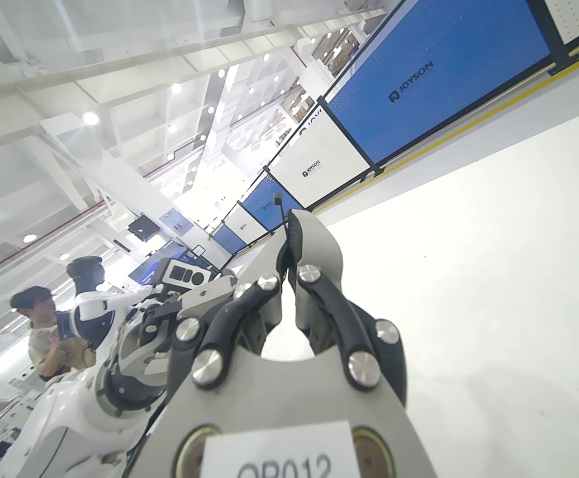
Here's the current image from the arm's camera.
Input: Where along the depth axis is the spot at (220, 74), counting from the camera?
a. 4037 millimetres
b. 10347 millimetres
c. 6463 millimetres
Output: a.
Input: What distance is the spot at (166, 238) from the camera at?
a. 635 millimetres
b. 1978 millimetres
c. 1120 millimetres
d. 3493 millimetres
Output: d.
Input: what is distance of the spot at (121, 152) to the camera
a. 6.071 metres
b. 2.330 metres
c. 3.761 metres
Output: c.
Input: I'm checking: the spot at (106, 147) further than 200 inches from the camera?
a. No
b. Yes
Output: a.
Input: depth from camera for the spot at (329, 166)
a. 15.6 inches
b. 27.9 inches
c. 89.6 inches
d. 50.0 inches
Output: c.
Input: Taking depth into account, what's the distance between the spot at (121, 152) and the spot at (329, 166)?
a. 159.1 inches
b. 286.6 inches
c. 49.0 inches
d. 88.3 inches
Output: a.
